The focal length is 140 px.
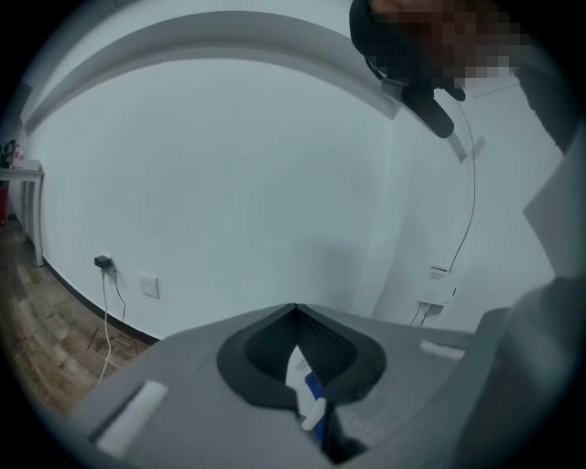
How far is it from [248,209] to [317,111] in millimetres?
428

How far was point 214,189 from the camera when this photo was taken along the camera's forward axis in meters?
0.372

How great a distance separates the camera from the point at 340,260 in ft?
1.644

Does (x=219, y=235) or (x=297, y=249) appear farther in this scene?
(x=297, y=249)

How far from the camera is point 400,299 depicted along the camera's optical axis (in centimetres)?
50.4

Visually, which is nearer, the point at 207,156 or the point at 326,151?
the point at 207,156

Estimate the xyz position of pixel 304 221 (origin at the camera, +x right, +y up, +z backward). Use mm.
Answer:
(33, 45, -448)

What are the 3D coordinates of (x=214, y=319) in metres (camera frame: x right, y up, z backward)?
(-0.297, -0.315, -0.426)

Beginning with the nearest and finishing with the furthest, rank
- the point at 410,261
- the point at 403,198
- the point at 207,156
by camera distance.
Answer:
the point at 207,156
the point at 403,198
the point at 410,261

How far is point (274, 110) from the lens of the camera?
36.5 cm

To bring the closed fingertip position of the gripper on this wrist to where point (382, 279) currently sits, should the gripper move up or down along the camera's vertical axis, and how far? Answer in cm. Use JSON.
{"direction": "down", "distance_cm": 11.0}

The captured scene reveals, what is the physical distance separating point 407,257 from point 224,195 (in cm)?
69.8

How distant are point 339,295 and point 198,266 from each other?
53.6 cm

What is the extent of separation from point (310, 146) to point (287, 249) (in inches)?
14.01

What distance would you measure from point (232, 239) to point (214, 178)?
196 mm

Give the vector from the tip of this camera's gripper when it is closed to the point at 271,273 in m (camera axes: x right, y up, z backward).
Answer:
(-0.085, -0.077, -0.341)

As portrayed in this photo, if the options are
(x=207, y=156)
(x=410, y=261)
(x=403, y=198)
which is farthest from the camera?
(x=410, y=261)

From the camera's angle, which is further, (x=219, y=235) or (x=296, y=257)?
(x=296, y=257)

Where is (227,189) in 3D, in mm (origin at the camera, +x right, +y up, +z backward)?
(-201, 138, -381)

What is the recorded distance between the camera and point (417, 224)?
1.439 feet

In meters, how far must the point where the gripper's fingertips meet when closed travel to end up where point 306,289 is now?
0.408

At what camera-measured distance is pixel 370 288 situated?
0.484 m

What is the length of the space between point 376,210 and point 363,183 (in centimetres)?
12.1

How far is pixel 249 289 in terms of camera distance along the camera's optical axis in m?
0.442

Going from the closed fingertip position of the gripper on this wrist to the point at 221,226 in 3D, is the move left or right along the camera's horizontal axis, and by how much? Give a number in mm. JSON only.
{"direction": "left", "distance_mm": 233}

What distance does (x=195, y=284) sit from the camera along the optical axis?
39.6 cm

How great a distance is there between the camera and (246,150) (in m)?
0.373
